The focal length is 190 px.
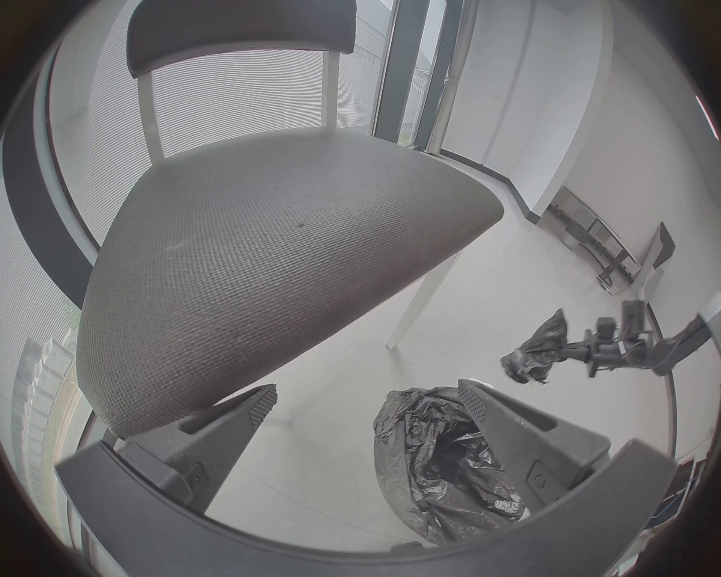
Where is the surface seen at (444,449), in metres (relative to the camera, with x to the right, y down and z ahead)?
(0.128, 0.244, 0.229)

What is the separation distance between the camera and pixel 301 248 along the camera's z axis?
0.08 metres

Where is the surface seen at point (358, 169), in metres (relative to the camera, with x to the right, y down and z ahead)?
(-0.002, -0.101, 0.149)

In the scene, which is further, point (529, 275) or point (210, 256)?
point (529, 275)

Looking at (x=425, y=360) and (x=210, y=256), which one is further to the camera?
(x=425, y=360)

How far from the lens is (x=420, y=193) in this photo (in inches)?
5.40

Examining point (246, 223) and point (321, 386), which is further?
point (321, 386)

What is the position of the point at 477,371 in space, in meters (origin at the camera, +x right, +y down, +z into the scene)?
(0.349, 0.246, 0.502)

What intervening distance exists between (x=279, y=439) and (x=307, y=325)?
45.2 cm

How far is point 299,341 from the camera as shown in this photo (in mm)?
70

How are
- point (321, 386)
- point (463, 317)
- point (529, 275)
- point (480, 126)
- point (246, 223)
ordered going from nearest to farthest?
1. point (246, 223)
2. point (321, 386)
3. point (463, 317)
4. point (529, 275)
5. point (480, 126)

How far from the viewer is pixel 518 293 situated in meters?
0.74

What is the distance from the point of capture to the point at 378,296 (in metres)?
0.09

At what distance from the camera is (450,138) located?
6.686 ft

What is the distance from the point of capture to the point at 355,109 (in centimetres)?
77.0

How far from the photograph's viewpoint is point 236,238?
0.263ft

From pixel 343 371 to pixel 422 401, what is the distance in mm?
284

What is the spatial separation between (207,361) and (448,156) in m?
3.12

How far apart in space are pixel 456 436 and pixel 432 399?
9.3 cm

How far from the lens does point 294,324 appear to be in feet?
0.23

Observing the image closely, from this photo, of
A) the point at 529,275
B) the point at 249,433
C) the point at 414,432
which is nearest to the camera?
the point at 249,433

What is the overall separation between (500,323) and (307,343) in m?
0.78

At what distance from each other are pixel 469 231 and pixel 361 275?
101 millimetres
